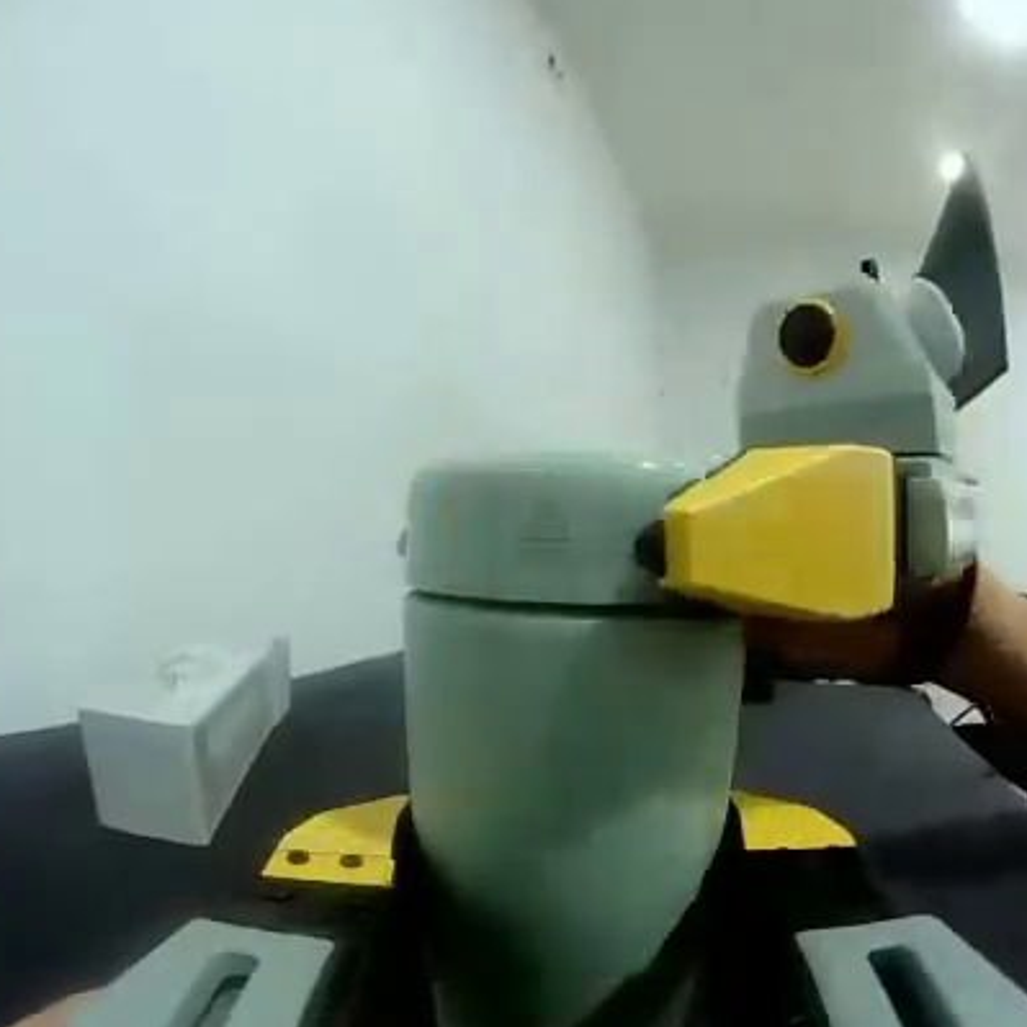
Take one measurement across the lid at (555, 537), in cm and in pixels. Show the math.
Real size ≈ 1.9 cm
Edges: (555, 456), (555, 603)
Size in the image = 603 - 456 = 147 px
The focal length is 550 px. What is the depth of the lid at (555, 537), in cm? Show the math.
Distance = focal length · real size / size in the image = 550 · 1.9 / 147 = 7.1 cm
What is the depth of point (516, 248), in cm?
101.4
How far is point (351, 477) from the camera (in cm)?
63.9
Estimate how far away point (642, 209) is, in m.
2.029
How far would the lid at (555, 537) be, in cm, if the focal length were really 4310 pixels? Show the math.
Distance = focal length · real size / size in the image = 4310 · 1.9 / 147 = 55.7 cm
